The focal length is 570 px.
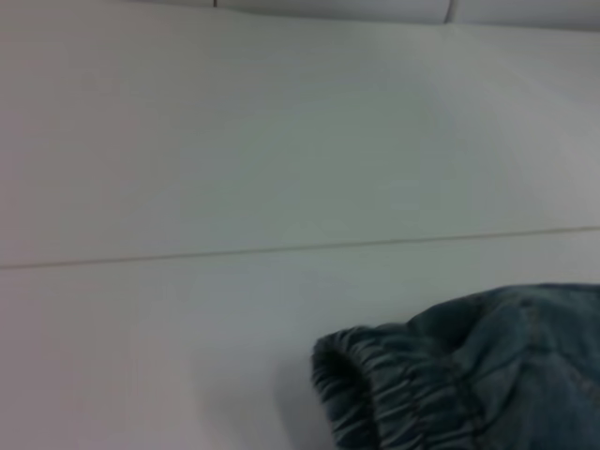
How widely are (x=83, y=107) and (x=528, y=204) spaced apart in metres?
0.39

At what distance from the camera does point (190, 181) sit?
0.43 m

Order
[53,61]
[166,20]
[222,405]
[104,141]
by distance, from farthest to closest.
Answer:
1. [166,20]
2. [53,61]
3. [104,141]
4. [222,405]

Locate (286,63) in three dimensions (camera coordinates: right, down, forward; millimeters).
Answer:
(-9, -185, 647)

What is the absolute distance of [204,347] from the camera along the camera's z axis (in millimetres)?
311

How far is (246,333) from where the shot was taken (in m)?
0.32

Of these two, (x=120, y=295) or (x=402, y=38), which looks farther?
(x=402, y=38)

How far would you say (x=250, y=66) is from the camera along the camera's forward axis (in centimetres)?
62.5

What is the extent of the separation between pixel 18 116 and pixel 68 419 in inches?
11.37

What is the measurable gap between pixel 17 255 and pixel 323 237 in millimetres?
195

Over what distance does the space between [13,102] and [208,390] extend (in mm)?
318

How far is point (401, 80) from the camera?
0.67 metres

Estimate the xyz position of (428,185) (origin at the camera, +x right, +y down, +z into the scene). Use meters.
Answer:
(0.115, -0.036, 0.489)

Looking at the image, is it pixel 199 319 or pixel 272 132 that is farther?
pixel 272 132

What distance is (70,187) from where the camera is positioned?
15.74 inches

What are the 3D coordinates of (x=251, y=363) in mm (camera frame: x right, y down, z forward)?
(-23, 73, 308)

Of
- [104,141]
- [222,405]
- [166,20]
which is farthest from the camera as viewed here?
[166,20]

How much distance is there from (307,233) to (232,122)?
0.17m

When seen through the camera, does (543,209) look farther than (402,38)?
No

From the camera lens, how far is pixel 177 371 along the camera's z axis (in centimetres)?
29.4

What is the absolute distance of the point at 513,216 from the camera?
470 millimetres

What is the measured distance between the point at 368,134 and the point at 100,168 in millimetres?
250

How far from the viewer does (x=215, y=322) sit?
0.33 metres
